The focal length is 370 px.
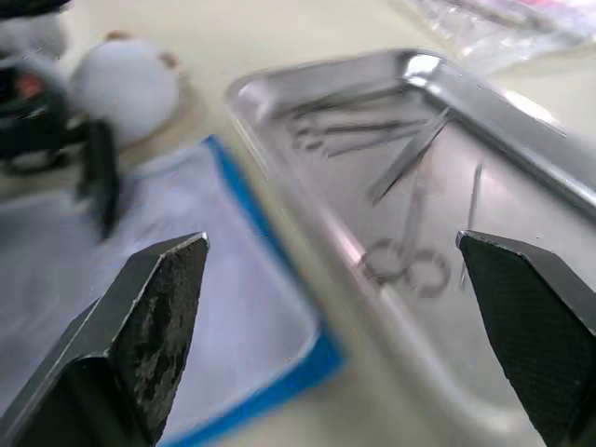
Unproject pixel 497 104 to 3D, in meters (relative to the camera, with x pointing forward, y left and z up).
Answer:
(0.277, -0.153, 0.088)

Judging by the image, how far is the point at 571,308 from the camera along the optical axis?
0.198ft

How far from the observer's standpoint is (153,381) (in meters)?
0.065

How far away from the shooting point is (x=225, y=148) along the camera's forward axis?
24.7cm

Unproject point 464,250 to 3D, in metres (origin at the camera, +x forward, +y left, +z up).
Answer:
(0.098, -0.045, -0.008)

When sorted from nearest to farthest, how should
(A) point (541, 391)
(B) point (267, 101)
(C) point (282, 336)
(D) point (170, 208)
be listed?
(A) point (541, 391) → (C) point (282, 336) → (D) point (170, 208) → (B) point (267, 101)

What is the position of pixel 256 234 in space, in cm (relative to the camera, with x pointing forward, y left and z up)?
(19.4, 2.2, -0.7)

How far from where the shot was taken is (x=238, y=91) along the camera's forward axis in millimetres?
287

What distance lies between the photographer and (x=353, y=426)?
0.443 ft

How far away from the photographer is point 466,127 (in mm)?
290

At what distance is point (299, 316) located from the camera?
162mm

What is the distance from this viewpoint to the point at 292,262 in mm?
188

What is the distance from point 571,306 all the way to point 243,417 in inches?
4.58

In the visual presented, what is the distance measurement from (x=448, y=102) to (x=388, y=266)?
0.184 metres

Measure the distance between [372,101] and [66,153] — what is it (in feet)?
0.791

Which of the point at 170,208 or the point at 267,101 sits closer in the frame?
the point at 170,208

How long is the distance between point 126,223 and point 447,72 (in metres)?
0.281

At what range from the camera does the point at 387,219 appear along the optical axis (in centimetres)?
21.7

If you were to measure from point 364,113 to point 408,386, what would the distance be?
0.728 ft

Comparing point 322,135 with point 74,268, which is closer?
point 74,268

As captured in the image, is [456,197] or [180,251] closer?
[180,251]

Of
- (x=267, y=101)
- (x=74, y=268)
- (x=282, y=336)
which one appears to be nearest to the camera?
(x=282, y=336)

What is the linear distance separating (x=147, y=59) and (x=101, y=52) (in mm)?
30
